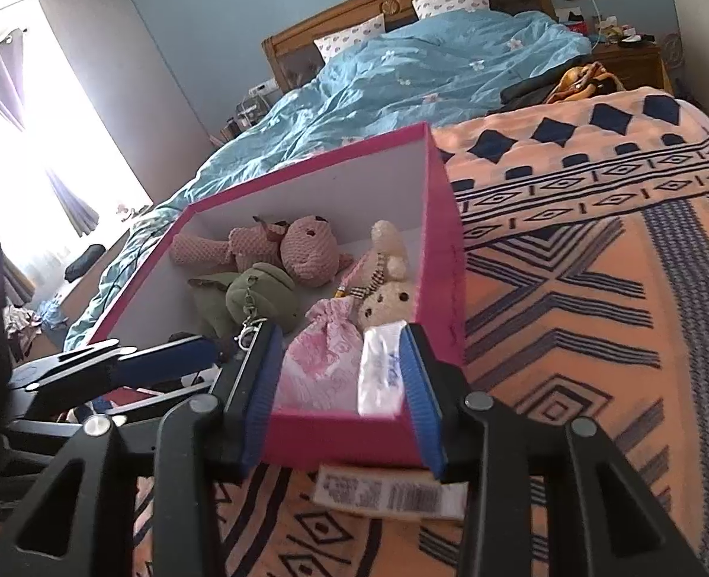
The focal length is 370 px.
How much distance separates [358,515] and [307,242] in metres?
0.224

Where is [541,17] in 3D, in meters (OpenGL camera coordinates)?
(0.852, 1.150, -1.117)

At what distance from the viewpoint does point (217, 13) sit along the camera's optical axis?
1831 millimetres

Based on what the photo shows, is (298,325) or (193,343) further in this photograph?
(298,325)

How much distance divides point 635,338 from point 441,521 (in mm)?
161

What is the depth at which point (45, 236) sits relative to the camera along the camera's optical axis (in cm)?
177.0

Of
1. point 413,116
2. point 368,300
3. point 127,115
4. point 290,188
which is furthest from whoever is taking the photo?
point 127,115

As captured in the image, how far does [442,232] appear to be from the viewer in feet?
0.722

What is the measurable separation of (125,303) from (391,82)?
3.823 feet

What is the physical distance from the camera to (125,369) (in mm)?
156

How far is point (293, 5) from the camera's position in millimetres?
1704

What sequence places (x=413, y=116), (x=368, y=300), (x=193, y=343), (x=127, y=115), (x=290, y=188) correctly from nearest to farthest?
(x=193, y=343), (x=368, y=300), (x=290, y=188), (x=413, y=116), (x=127, y=115)

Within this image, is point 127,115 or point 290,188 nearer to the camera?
point 290,188

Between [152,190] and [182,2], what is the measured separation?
1.432m

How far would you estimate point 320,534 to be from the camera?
192mm

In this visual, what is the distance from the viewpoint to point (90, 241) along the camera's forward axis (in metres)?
1.996

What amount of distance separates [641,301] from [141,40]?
3.169 m

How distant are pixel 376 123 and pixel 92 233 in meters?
2.183

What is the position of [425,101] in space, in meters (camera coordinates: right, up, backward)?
(0.208, 0.524, -0.922)

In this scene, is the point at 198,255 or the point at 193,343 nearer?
the point at 193,343

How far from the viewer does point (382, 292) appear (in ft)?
0.867

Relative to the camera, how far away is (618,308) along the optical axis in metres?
0.202

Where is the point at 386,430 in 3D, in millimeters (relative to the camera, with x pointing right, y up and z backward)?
(12, -52, -126)
